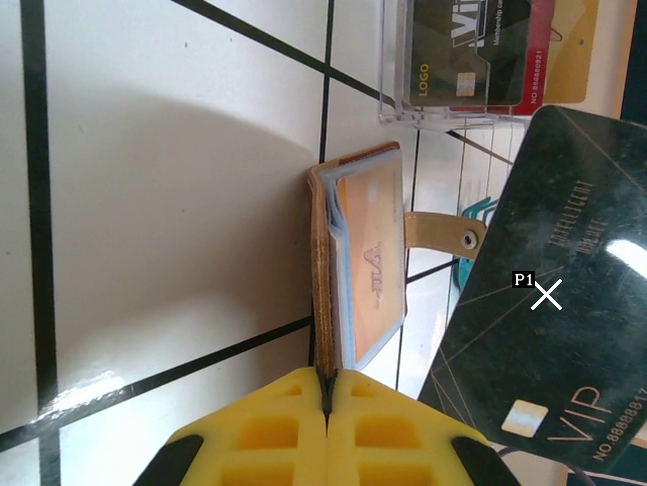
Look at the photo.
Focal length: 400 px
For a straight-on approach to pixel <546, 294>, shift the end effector 0.051 meters right and 0.021 meters up.
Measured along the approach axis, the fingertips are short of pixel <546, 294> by 0.010 meters.
